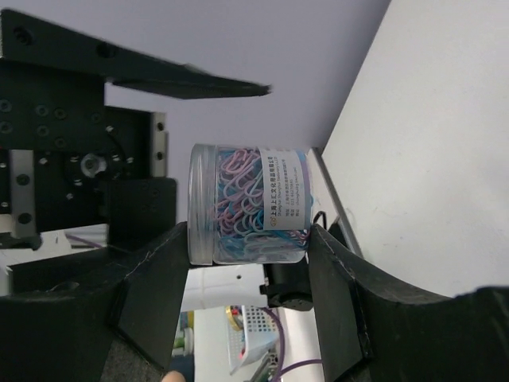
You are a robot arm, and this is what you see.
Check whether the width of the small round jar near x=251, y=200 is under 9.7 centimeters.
yes
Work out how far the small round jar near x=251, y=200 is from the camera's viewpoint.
Depth: 12.5 centimeters.
